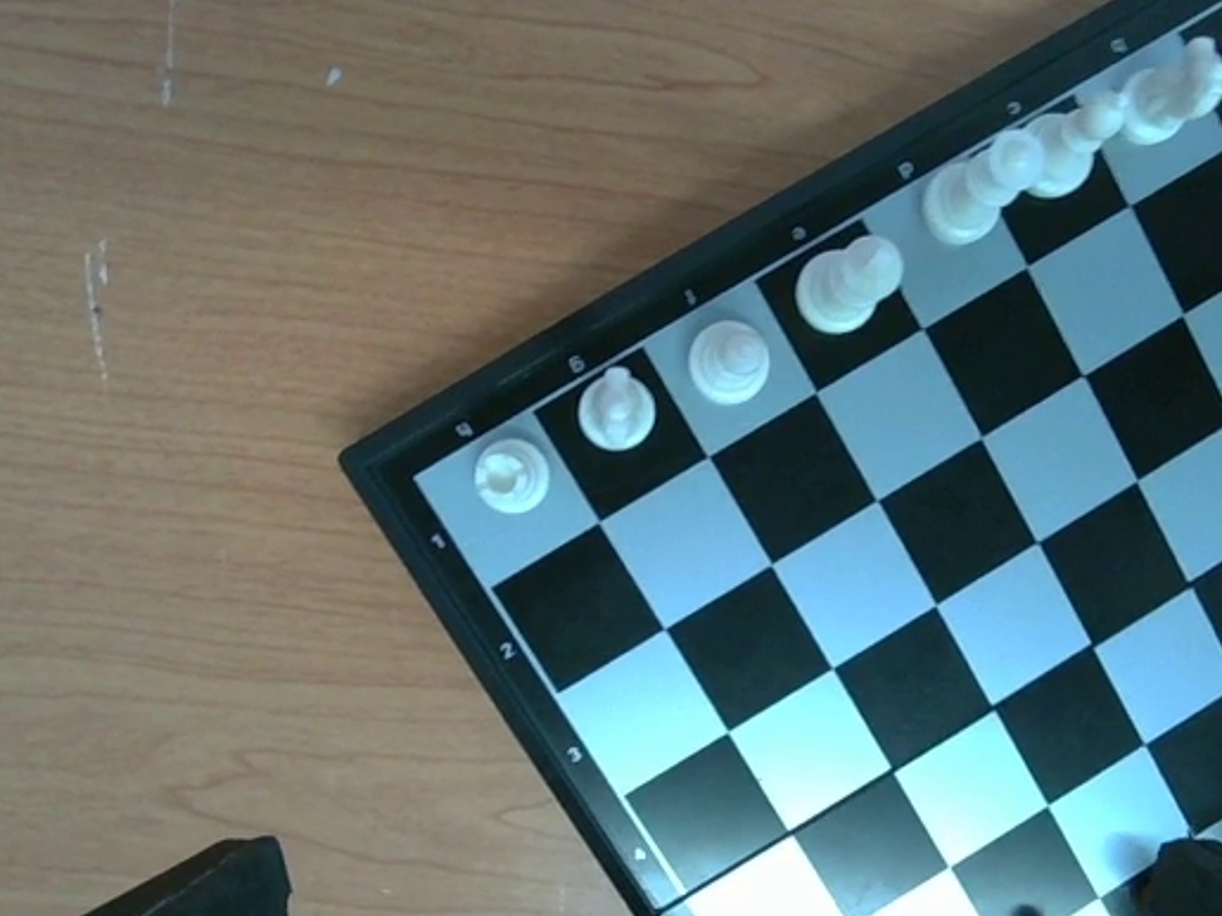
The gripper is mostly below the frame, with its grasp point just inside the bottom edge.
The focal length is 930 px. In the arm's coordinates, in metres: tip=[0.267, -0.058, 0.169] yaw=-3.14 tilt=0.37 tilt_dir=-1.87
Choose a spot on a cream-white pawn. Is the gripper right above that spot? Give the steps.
Cream-white pawn: pixel (618, 414)
Spot straight below the gripper: (655, 653)
Gap right in the image ≈ -0.009 m
Gap up in the image ≈ 0.059 m
Image right, in the arm's axes = (cos(yaw), sin(yaw)) = (cos(-3.14), sin(-3.14)) = (-1.000, -0.002)
Image up, in the arm's axes = (-sin(yaw), cos(yaw)) = (0.002, -1.000)
Move = gap right × image right + gap up × image up = -0.009 × (-1.000, -0.002) + 0.059 × (0.002, -1.000) = (0.009, -0.059) m
Target = tip + move = (0.267, -0.058) + (0.009, -0.059) = (0.276, -0.117) m
Distance to move = √(0.009² + (-0.059)²) = 0.060 m
Lined up (within 0.02 m)? 0.060 ≥ 0.02, so no
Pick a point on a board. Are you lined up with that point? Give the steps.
Board: pixel (1071, 556)
Spot straight below the gripper: (655, 653)
Gap right in the image ≈ 0.109 m
Gap up in the image ≈ 0.024 m
Image right, in the arm's axes = (cos(yaw), sin(yaw)) = (cos(-3.14), sin(-3.14)) = (-1.000, -0.002)
Image up, in the arm's axes = (-sin(yaw), cos(yaw)) = (0.002, -1.000)
Move = gap right × image right + gap up × image up = 0.109 × (-1.000, -0.002) + 0.024 × (0.002, -1.000) = (-0.109, -0.024) m
Target = tip + move = (0.267, -0.058) + (-0.109, -0.024) = (0.158, -0.082) m
Distance to move = √((-0.109)² + (-0.024)²) = 0.112 m
Lined up (within 0.02 m)? 0.112 ≥ 0.02, so no
